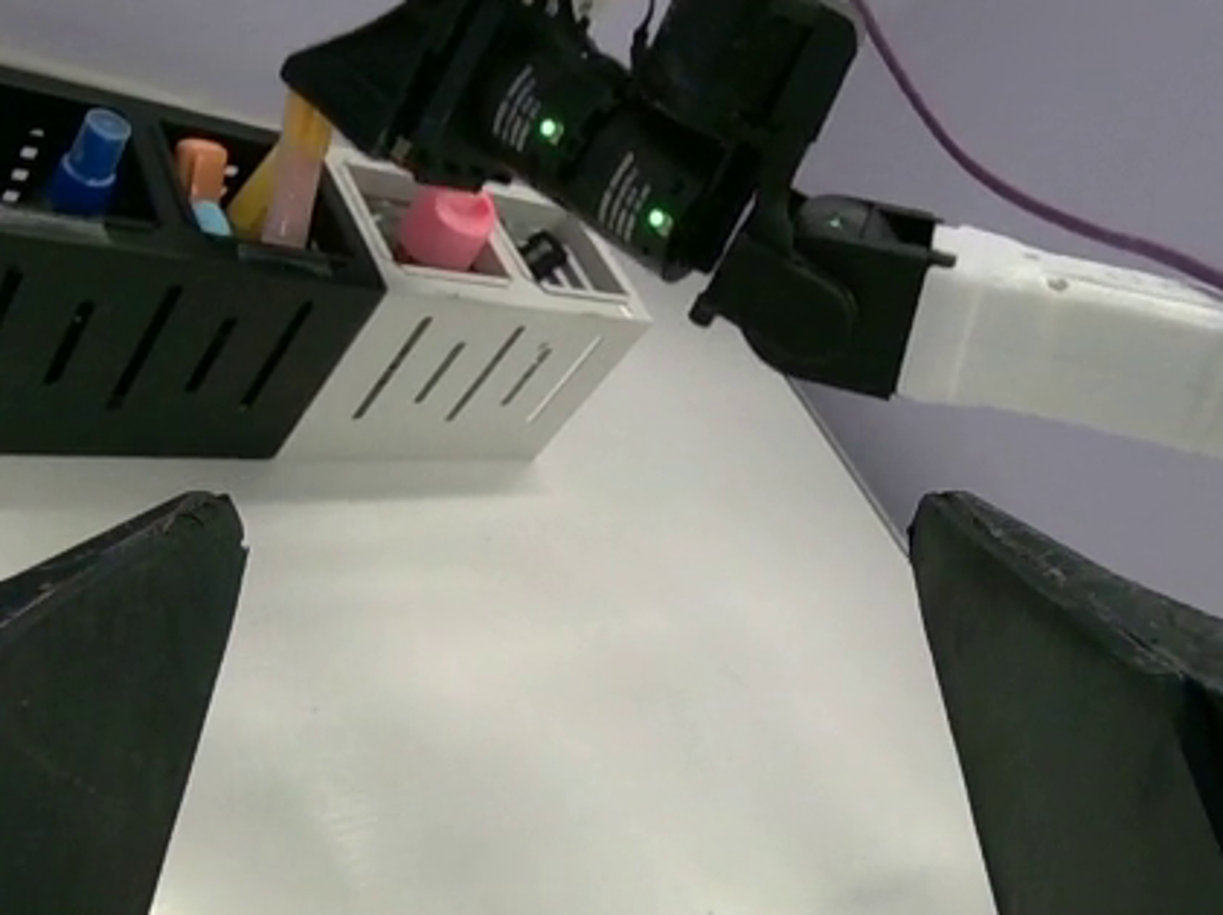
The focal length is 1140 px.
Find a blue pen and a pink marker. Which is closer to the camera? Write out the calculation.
Blue pen: at (82, 181), depth ≈ 44.1 cm
Pink marker: at (445, 228), depth ≈ 55.5 cm
Compare the depths: 44.1 < 55.5
Closer to the camera: blue pen
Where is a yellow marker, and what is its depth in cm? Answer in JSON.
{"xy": [303, 140], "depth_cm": 50.7}
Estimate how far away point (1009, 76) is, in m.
0.958
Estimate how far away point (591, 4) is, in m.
0.447
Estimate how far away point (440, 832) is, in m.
0.491
